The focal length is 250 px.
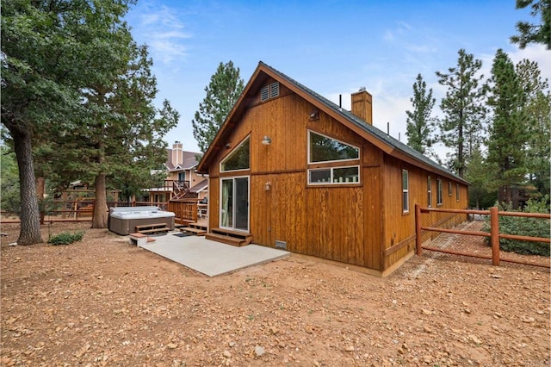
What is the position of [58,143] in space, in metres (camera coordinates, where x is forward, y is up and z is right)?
(10.52, 1.71, -9.30)

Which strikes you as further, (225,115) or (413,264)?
(225,115)

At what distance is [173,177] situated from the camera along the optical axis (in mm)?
26922

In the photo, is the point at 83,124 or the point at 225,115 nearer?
the point at 83,124

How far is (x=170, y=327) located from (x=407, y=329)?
2994mm

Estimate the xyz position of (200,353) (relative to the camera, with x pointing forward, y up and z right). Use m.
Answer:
(2.62, -1.81, -0.80)

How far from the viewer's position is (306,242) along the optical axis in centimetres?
620

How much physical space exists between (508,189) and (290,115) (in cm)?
1523

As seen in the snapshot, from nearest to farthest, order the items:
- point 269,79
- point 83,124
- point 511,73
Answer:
1. point 269,79
2. point 83,124
3. point 511,73

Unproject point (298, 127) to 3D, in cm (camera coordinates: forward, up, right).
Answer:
(652, 147, 60)

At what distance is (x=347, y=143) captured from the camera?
5.59 metres

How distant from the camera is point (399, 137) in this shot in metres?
19.7

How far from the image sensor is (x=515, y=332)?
304cm

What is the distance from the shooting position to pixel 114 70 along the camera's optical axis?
25.0ft

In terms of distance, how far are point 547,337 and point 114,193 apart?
22633mm

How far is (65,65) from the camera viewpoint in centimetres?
612

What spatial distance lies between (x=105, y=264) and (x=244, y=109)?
225 inches

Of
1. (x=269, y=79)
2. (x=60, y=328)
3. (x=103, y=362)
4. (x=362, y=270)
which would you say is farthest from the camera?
(x=269, y=79)

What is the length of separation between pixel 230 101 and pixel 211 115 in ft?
5.18

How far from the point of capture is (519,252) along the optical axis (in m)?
6.35

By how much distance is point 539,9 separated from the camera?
16.7ft

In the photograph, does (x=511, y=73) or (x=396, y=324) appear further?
(x=511, y=73)

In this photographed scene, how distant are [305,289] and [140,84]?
12022 millimetres
